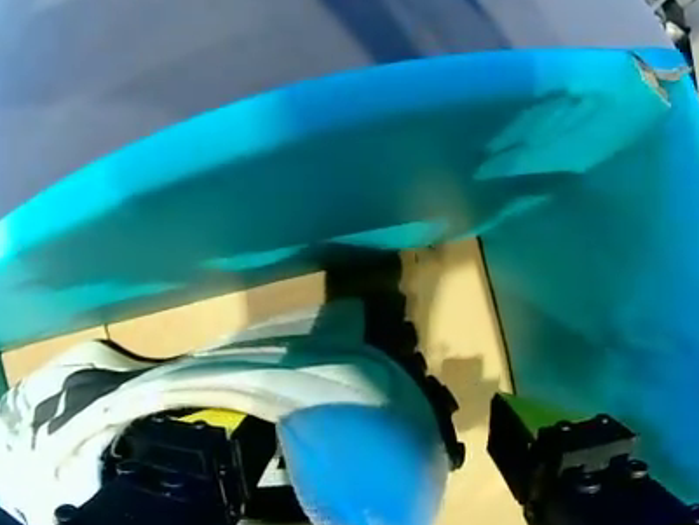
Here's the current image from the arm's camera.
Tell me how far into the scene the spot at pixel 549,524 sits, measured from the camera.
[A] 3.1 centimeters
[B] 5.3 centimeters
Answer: [B] 5.3 centimeters
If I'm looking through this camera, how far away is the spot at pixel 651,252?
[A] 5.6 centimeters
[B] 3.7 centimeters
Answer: [A] 5.6 centimeters
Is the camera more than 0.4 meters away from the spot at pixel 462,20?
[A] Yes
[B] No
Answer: [B] No
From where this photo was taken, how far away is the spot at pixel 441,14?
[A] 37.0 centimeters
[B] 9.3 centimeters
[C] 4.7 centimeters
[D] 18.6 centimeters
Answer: [D] 18.6 centimeters
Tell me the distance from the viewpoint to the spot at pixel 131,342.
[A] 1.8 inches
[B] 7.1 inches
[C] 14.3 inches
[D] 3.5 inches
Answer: [B] 7.1 inches
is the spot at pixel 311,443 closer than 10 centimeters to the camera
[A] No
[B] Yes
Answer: [B] Yes
